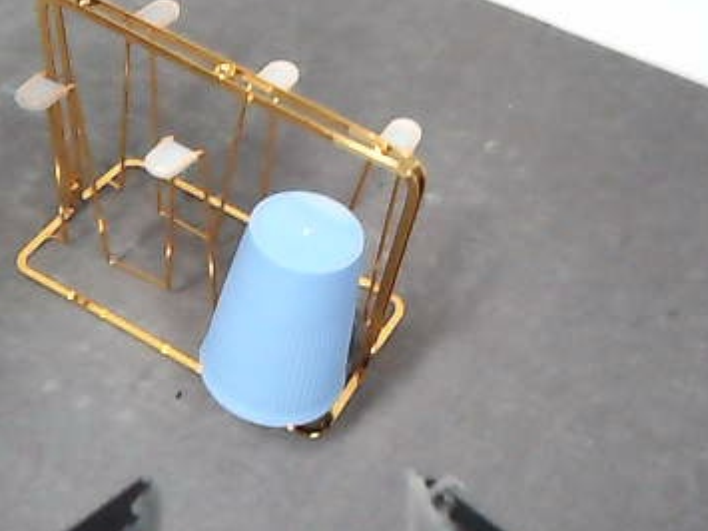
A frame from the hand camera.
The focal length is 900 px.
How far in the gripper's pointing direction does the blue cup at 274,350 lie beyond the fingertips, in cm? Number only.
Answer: 27.5
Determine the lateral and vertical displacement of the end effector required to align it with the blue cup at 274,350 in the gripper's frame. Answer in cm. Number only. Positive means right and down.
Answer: [-1.2, 9.0]
